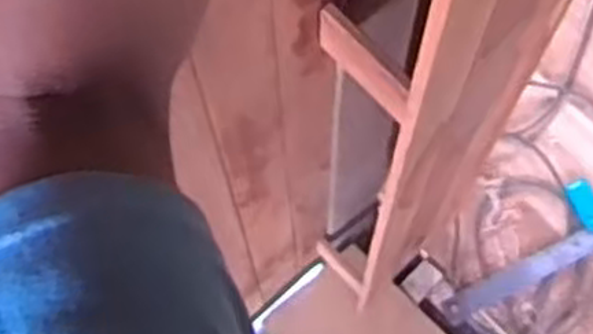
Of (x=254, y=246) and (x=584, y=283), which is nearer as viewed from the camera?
(x=254, y=246)

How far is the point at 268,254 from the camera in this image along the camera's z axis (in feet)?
4.124

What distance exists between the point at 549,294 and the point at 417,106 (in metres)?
0.862

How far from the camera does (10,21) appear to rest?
30.5 cm

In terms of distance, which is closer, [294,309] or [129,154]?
[129,154]

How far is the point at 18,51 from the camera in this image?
30.9cm

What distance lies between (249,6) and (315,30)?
0.131 m

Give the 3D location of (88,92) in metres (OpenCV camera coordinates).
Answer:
(-0.064, -0.023, 0.321)

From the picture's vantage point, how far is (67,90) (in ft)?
1.038

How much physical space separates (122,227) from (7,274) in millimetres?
34

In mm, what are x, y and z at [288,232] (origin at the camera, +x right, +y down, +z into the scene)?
(-9, 81, 1259)

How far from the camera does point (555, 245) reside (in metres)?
1.515

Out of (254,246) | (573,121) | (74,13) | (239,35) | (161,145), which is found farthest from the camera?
(573,121)

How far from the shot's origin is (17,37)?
0.308 meters

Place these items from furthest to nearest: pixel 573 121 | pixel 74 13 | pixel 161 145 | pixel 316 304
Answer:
pixel 573 121 → pixel 316 304 → pixel 161 145 → pixel 74 13

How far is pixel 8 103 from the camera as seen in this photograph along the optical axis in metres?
0.315

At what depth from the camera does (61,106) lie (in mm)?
317

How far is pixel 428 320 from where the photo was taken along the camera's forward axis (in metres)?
1.463

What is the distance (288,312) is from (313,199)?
0.360 metres

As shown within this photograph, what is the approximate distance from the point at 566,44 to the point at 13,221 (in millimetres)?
1443

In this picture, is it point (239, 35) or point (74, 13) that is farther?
point (239, 35)

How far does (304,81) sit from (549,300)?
79.2 cm

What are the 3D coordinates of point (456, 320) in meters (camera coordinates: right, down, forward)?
(0.234, 0.225, 1.486)
